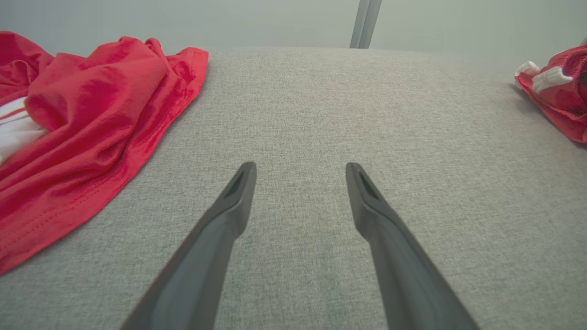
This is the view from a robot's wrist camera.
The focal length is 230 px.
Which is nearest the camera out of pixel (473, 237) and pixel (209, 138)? pixel (473, 237)
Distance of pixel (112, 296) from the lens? 11.1 centimetres
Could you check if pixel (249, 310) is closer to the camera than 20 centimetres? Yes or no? yes
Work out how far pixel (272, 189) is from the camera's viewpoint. 15.6 centimetres
